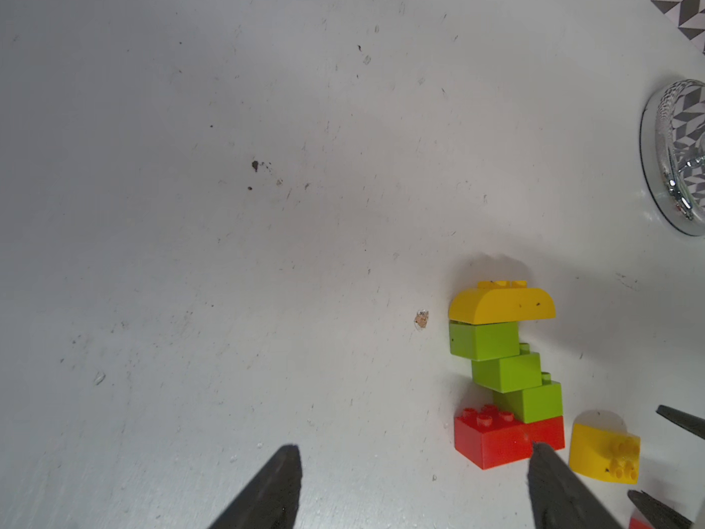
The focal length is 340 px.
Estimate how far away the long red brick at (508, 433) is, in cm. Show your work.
Physical span ≈ 7.1 cm
Opposite edges: (454, 442), (563, 424)
Apparent span = sqrt((563 - 454)^2 + (442 - 424)^2) = 110 px
Distance = focal length * physical span / apparent span = 340 * 7.1 / 110 = 21.9 cm
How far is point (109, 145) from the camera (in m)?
0.171
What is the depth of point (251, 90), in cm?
20.1
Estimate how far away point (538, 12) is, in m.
0.306
